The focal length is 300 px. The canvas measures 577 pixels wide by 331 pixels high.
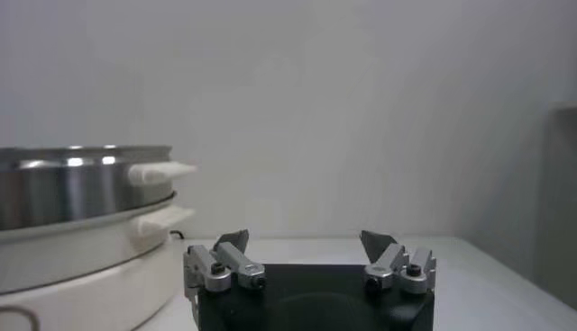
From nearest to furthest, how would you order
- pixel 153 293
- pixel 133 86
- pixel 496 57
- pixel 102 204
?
pixel 102 204 → pixel 153 293 → pixel 496 57 → pixel 133 86

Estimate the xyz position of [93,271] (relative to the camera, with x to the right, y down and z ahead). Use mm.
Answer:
(-215, 113, 316)

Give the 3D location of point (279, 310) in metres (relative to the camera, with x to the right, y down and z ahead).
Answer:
(-0.005, 0.062, 0.127)

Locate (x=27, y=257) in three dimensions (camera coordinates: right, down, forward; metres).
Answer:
(-0.253, 0.087, 0.280)

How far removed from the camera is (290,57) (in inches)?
25.95

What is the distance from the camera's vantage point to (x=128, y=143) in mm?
708

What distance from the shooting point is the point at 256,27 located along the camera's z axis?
26.06 inches

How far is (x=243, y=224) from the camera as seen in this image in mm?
701

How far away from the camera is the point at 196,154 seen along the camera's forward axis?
0.696m

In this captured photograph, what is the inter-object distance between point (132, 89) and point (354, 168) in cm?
55.3

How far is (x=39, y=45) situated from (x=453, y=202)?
3.424 ft

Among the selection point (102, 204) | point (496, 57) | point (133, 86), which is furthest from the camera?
point (133, 86)

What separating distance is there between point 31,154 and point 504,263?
2.803ft

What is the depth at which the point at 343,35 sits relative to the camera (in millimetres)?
645

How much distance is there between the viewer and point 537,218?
646 millimetres

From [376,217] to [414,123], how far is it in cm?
22.6

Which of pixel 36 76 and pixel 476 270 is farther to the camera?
pixel 36 76

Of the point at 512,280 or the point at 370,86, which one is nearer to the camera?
the point at 512,280

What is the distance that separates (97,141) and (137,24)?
29.5 centimetres

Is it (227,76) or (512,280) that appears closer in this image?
(512,280)

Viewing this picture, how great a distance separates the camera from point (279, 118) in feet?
2.206

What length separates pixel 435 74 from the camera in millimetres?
635

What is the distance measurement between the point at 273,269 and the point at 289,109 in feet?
1.768
